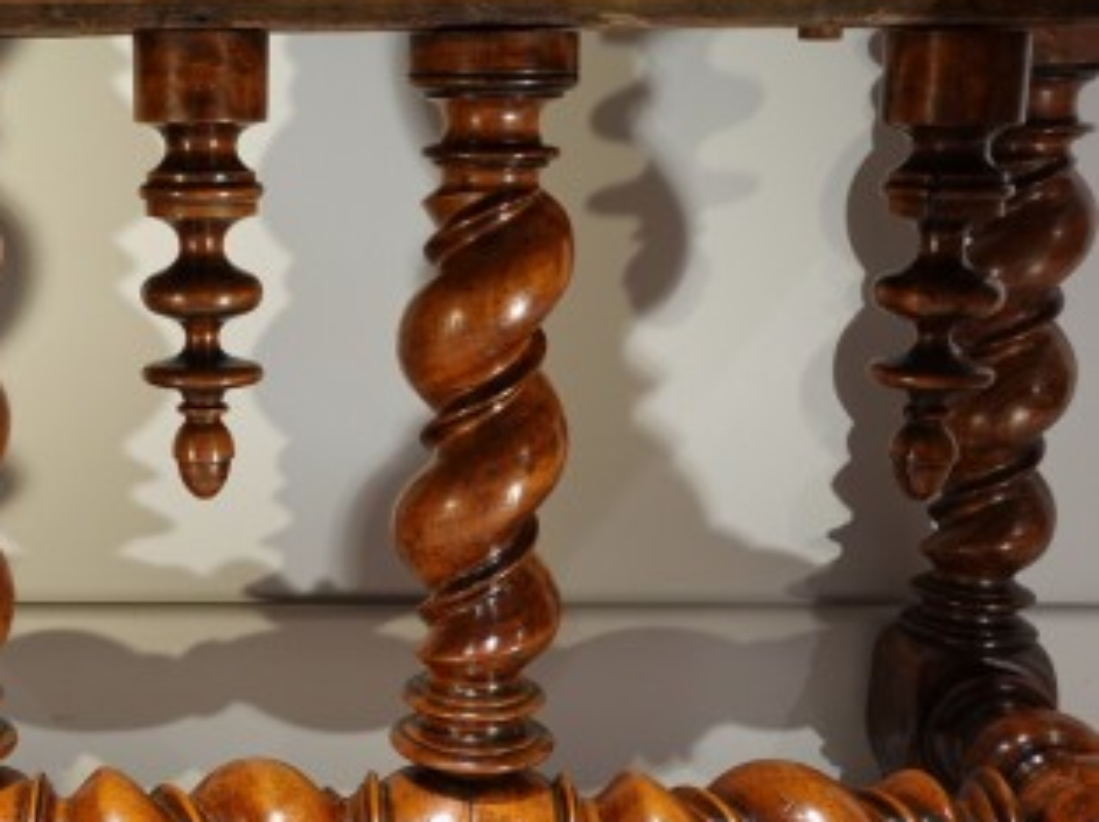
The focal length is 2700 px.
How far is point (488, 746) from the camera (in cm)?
154.2
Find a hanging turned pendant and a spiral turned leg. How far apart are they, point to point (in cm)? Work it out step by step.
Hanging turned pendant: at (201, 222), depth: about 146.6 cm
Spiral turned leg: at (488, 404), depth: about 149.3 cm
Difference in the image plane: about 18.6 cm
Depth difference = 149.3 - 146.6 = 2.7 cm
Distance = sqrt(difference in the image plane^2 + depth difference^2) = sqrt(18.6^2 + 2.7^2) = 18.8 cm
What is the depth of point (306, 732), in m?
2.069
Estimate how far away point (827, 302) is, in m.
2.001
